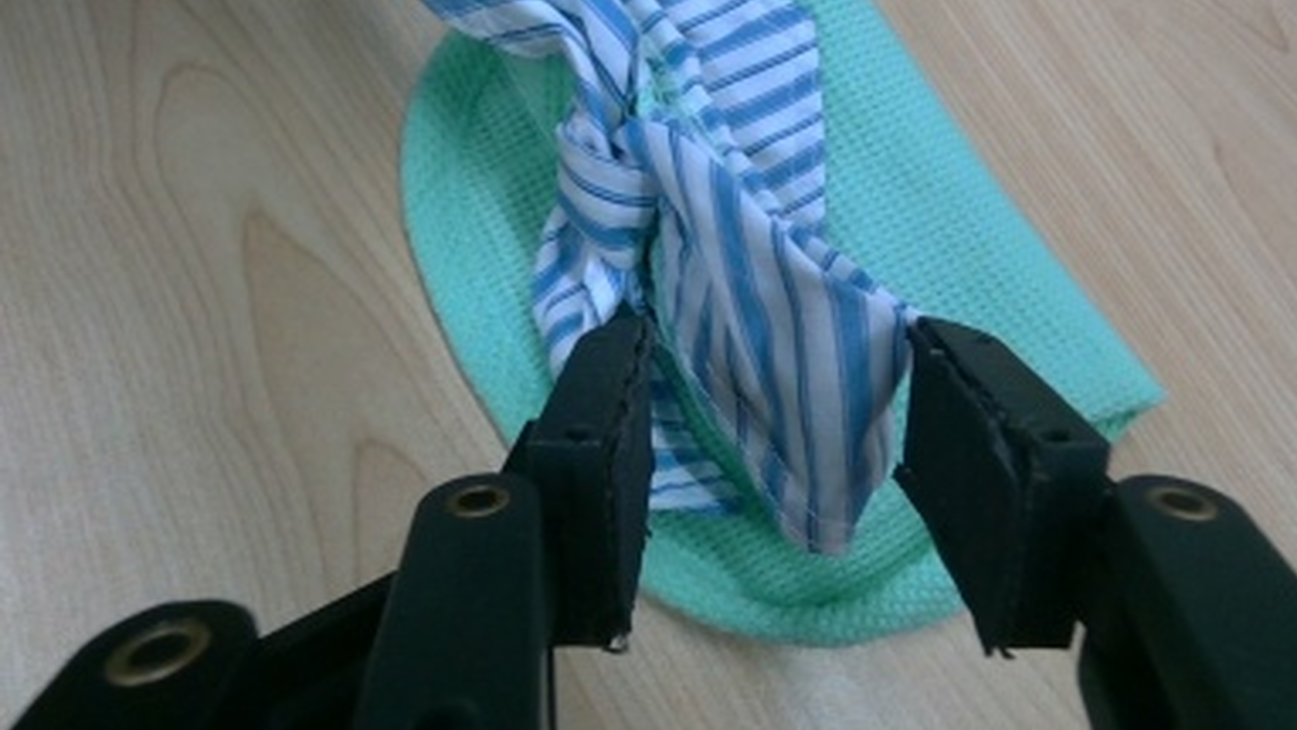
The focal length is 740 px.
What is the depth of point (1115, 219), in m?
0.190
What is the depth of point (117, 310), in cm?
14.4
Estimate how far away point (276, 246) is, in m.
0.154
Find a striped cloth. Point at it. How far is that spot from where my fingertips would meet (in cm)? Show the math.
Where the fingertips would meet: pixel (777, 371), depth ≈ 11.2 cm
Striped cloth: pixel (680, 235), depth ≈ 12.1 cm
Ahead = object depth − fingertip depth = 12.1 − 11.2 = 0.9 cm
Right of the fingertips ≈ -1.5 cm
Down from the fingertips ≈ -2.2 cm
Total distance = √(ahead² + right² + down²) = √(0.9² + (-1.5)² + (-2.2)²) = 2.8 cm
